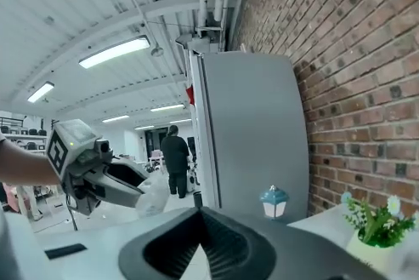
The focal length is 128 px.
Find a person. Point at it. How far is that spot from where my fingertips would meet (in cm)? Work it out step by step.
Where the fingertips would meet: pixel (192, 205), depth ≈ 10.7 cm
Person: pixel (176, 160), depth ≈ 236.8 cm
Ahead = object depth − fingertip depth = 236.8 − 10.7 = 226.1 cm
Right of the fingertips ≈ -44.3 cm
Down from the fingertips ≈ 24.4 cm
Distance = √(ahead² + right² + down²) = √(226.1² + (-44.3)² + 24.4²) = 231.7 cm
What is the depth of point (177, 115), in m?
3.495
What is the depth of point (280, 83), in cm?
53.6
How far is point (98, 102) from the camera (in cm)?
305.1
